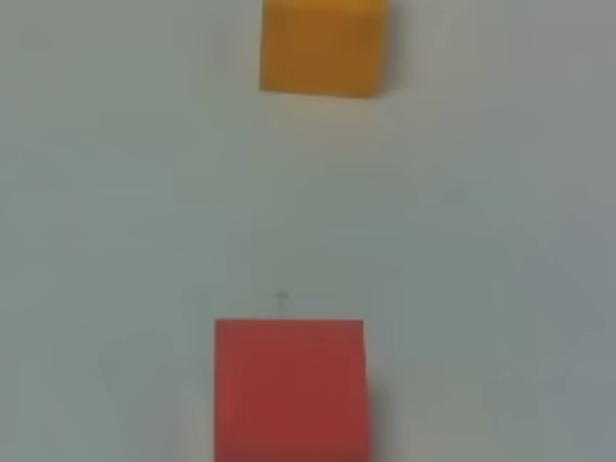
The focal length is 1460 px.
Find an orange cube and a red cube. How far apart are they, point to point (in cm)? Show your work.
Orange cube: pixel (330, 10), depth ≈ 47.5 cm
Red cube: pixel (292, 419), depth ≈ 37.1 cm
Offset in the image plane ≈ 12.7 cm
Depth offset = 47.5 - 37.1 = 10.4 cm
Straight-line distance = sqrt(offset in the image plane^2 + depth offset^2) = sqrt(12.7^2 + 10.4^2) = 16.4 cm
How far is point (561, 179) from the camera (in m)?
0.484
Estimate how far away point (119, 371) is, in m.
0.430
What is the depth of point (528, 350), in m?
0.439
